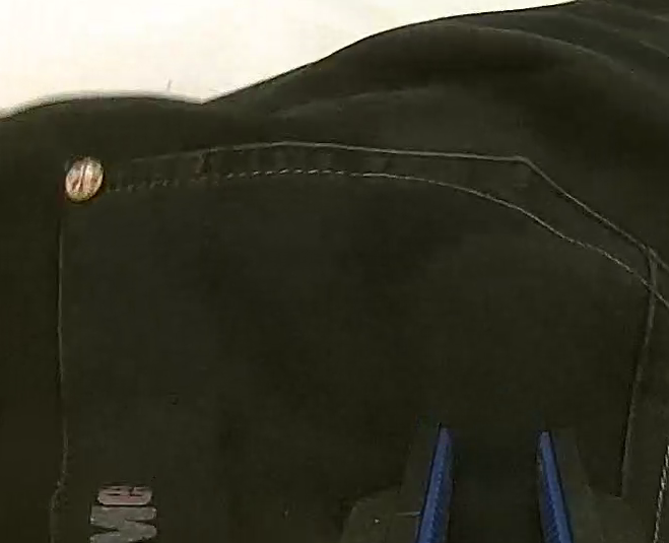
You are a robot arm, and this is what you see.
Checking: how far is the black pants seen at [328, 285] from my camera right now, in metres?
0.130 metres
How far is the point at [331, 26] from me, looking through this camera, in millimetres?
225 millimetres
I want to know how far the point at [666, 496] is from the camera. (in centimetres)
10.1 centimetres
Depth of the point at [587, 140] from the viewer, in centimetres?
14.7 centimetres
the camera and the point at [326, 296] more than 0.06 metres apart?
Yes
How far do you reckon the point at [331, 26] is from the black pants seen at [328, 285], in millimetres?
134 millimetres
